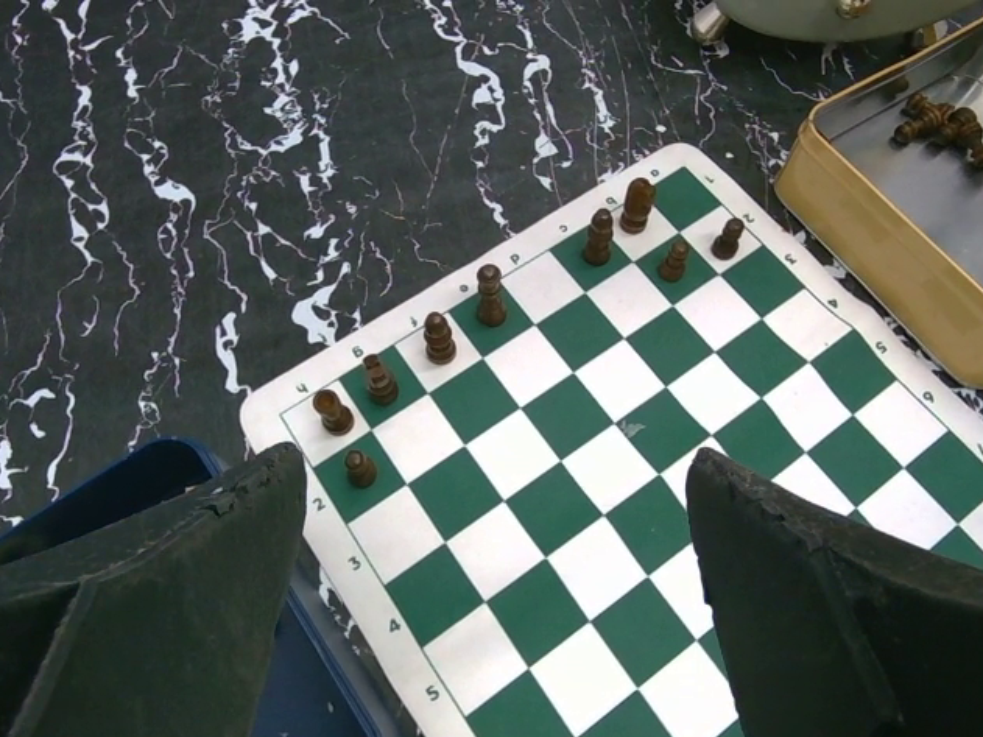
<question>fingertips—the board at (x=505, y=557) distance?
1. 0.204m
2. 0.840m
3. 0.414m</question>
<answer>1</answer>
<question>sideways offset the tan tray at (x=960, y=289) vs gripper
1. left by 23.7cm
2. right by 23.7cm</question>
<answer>2</answer>
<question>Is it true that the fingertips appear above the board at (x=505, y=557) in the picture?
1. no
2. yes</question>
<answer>2</answer>
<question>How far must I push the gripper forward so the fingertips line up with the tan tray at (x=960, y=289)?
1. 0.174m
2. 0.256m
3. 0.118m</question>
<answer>1</answer>
